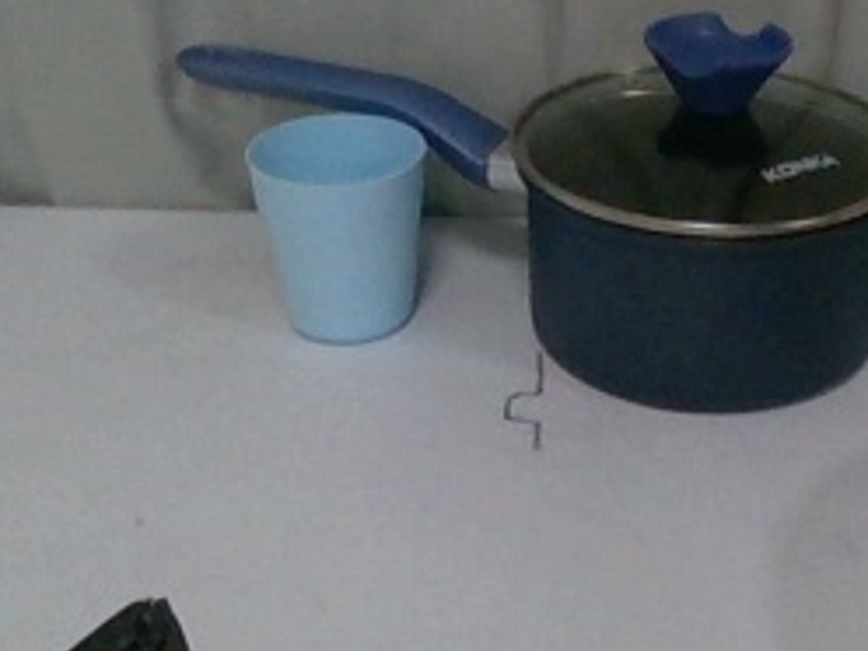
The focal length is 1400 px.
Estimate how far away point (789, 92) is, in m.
0.62
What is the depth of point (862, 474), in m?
0.55
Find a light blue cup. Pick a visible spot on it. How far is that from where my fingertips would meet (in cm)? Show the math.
Where the fingertips would meet: pixel (723, 616), depth ≈ 10.2 cm
Light blue cup: pixel (334, 176), depth ≈ 62.9 cm
Forward = object depth - fingertip depth = 62.9 - 10.2 = 52.7 cm
Right of the fingertips ≈ -12.9 cm
Down from the fingertips ≈ -8.7 cm
Distance = sqrt(forward^2 + right^2 + down^2) = sqrt(52.7^2 + (-12.9)^2 + (-8.7)^2) = 54.9 cm
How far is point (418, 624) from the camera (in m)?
0.47
